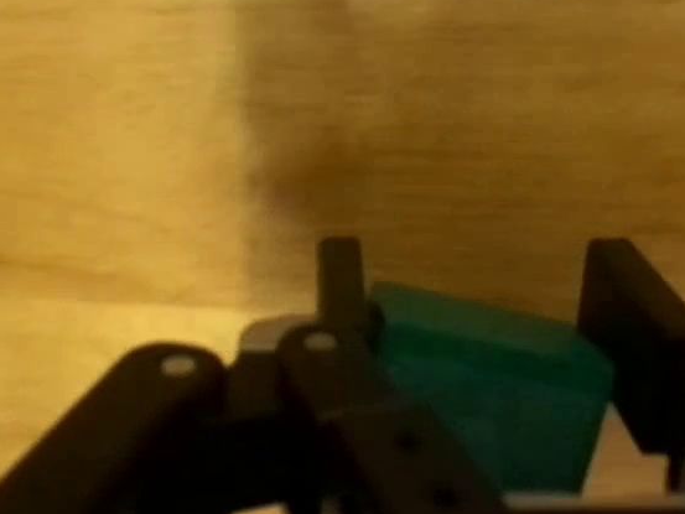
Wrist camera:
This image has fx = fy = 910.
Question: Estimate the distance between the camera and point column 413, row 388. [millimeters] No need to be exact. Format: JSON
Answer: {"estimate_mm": 148}

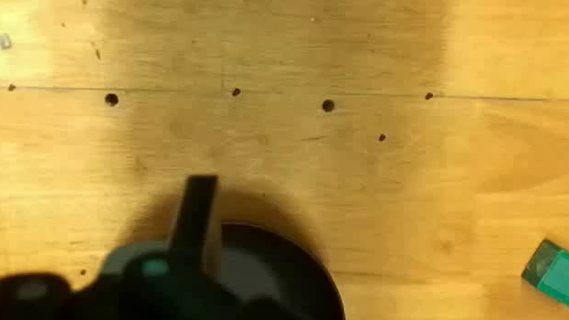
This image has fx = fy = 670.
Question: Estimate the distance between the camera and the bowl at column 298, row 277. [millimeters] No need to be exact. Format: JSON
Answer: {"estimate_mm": 511}

